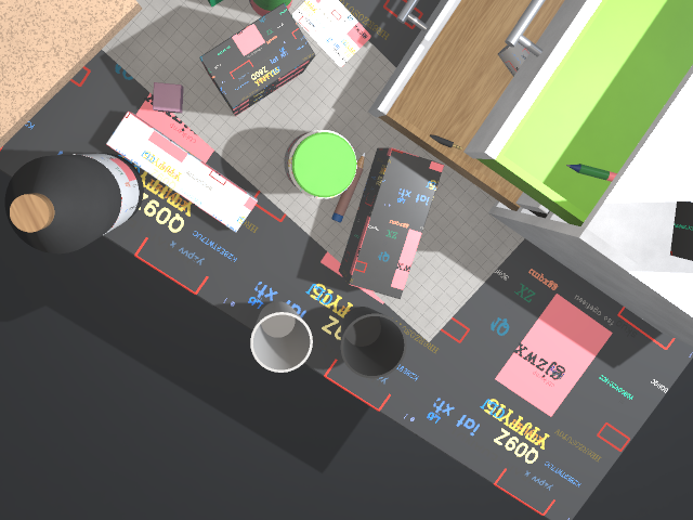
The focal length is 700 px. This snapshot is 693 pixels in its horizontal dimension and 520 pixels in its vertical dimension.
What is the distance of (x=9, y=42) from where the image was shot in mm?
774

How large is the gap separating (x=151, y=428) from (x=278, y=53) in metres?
1.33

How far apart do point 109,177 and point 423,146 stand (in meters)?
0.38

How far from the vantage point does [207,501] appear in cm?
183.0

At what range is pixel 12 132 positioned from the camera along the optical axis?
80.9cm

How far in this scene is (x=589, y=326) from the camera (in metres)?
0.96

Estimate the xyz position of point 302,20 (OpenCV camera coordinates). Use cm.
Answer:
(-5.3, -28.9, 84.9)

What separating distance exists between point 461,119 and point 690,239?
1.062ft

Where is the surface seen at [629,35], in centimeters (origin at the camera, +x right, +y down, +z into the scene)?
(28.8, -22.9, 72.7)

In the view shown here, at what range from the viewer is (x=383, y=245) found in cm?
81.2

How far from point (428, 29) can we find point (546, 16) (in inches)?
6.83

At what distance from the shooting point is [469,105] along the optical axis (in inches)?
34.64

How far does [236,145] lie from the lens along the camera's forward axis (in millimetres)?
862

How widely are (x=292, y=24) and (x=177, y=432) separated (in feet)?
4.42

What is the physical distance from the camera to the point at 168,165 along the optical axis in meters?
0.82

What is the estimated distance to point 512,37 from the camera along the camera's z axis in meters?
0.67

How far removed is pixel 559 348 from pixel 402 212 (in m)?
0.32

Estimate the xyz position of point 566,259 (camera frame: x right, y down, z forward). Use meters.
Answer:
(0.269, -0.001, 0.872)
